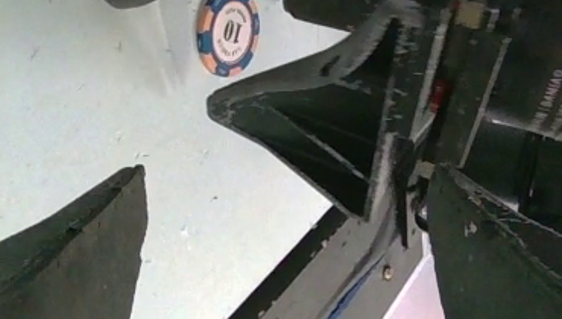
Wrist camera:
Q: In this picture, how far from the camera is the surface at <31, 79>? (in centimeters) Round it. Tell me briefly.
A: Approximately 21 cm.
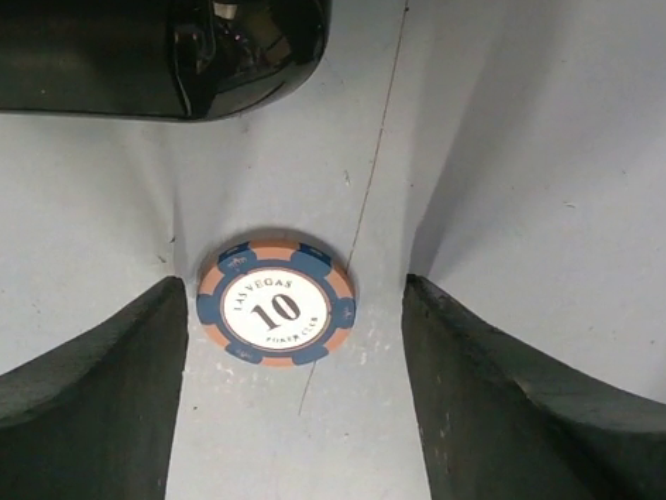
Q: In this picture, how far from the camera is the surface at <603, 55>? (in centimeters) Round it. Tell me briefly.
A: Approximately 12 cm.
